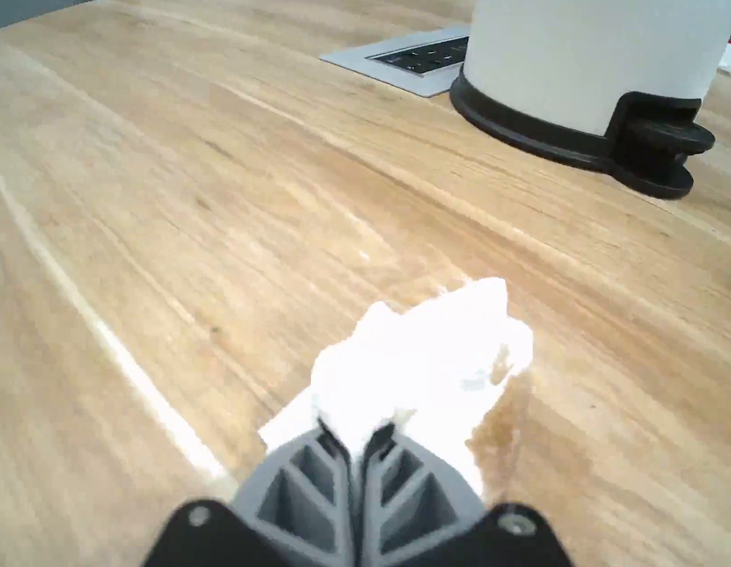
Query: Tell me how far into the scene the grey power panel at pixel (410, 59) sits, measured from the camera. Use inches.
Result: Roughly 15.6 inches
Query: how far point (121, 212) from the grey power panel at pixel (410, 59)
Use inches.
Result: Roughly 11.8 inches
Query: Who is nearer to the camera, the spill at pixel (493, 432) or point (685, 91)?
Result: The spill at pixel (493, 432)
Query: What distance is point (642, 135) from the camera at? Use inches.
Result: Roughly 9.4 inches
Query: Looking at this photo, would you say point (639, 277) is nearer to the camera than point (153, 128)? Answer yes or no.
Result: Yes
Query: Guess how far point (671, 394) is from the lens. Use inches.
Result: Roughly 5.8 inches
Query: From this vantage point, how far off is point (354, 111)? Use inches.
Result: Roughly 11.9 inches
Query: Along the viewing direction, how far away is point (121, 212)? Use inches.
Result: Roughly 8.0 inches
